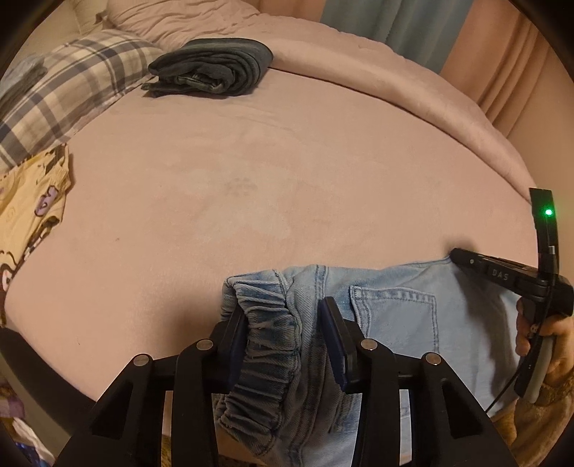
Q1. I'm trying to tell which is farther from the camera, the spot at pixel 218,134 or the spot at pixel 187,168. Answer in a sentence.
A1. The spot at pixel 218,134 sits farther back.

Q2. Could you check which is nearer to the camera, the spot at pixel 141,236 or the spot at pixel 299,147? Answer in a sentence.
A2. Pretty sure it's the spot at pixel 141,236.

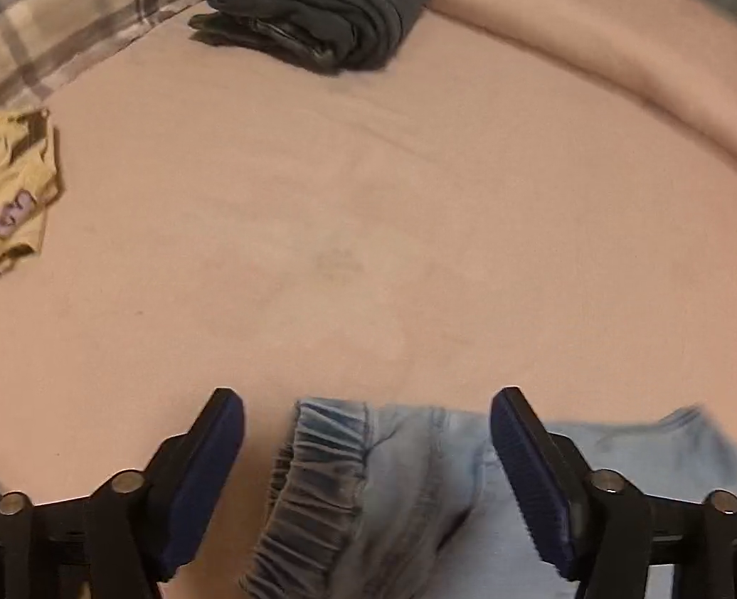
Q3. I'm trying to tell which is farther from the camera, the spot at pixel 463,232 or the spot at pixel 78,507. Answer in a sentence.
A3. The spot at pixel 463,232 sits farther back.

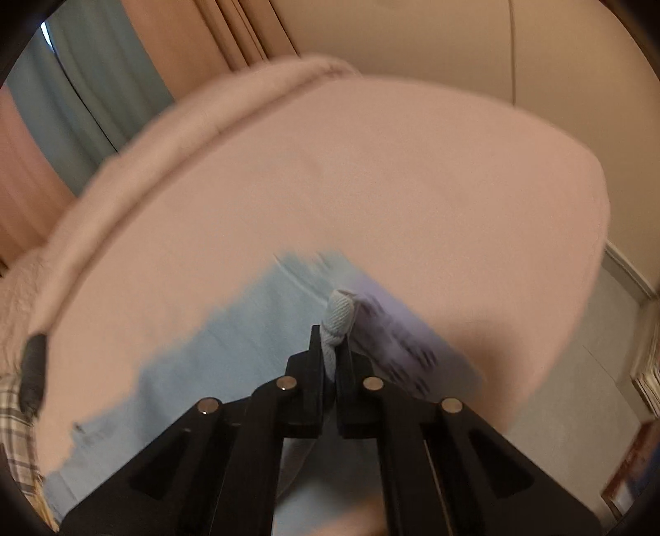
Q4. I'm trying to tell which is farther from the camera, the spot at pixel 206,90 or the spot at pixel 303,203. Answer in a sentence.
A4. The spot at pixel 206,90 sits farther back.

